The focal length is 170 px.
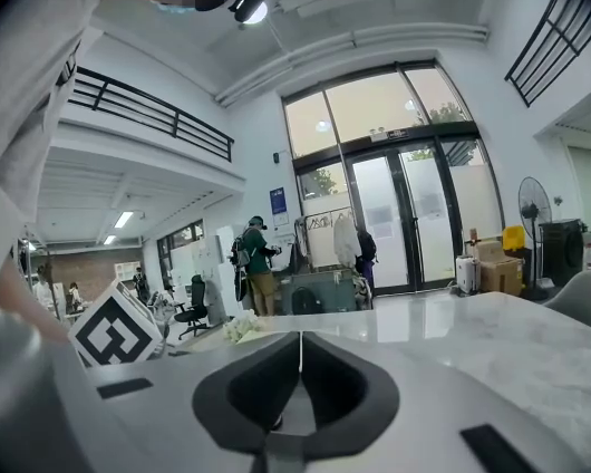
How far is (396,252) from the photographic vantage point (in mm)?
2482

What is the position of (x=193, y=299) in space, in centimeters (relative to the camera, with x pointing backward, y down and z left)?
(-305.5, 126.9, 211.1)

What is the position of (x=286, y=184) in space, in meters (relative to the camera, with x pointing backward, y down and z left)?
(-2.919, -0.911, 0.167)

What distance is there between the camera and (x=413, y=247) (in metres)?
2.37

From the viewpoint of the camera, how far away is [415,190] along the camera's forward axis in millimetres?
2343

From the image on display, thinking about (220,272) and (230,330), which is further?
(220,272)

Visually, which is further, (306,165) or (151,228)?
(151,228)

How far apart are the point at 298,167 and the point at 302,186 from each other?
37.4 centimetres

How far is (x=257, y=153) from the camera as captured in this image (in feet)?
10.41

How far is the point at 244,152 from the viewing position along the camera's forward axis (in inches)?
129.46

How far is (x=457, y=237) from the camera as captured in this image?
2.04m

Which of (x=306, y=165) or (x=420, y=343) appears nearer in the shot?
(x=420, y=343)

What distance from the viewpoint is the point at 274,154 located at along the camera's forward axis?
2.97 m

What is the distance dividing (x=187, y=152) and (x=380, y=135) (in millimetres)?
3063

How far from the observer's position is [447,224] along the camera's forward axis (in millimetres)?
2137

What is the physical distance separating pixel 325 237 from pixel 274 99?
9.972 feet

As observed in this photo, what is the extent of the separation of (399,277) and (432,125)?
104.00 inches

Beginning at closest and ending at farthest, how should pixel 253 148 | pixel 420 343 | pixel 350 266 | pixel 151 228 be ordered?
pixel 420 343
pixel 350 266
pixel 253 148
pixel 151 228

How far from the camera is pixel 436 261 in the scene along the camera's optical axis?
2209 mm

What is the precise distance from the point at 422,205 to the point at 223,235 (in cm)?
350.1

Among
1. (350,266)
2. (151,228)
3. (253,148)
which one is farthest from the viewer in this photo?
(151,228)

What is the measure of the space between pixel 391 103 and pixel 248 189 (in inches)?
124.86

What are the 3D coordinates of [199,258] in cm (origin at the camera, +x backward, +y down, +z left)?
(-348.1, 46.4, 215.5)
